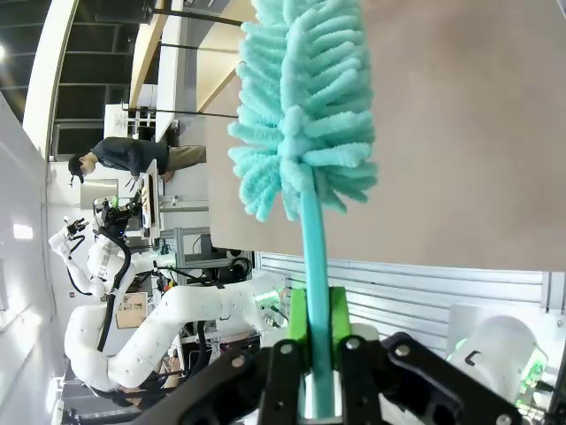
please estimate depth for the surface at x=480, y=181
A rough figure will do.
0.35 meters.
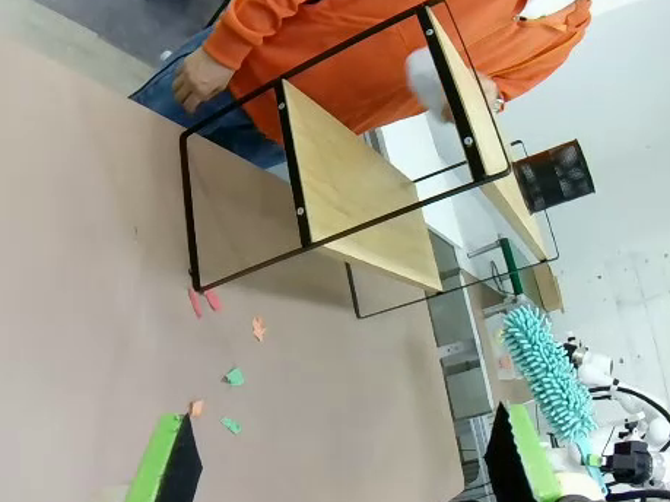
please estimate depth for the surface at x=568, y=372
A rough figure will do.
0.86 meters.
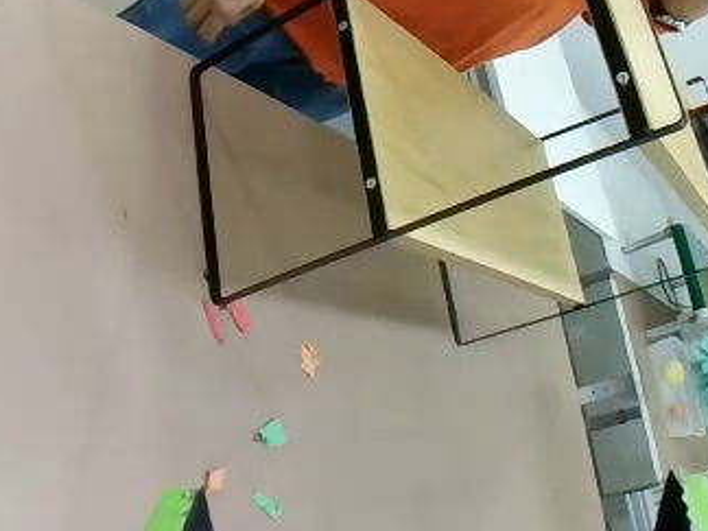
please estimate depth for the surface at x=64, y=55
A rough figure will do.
0.52 meters.
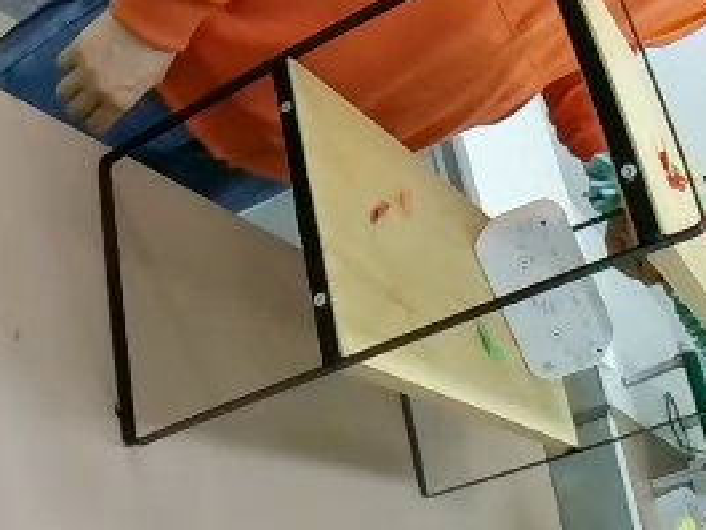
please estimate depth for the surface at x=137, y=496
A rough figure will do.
0.54 meters.
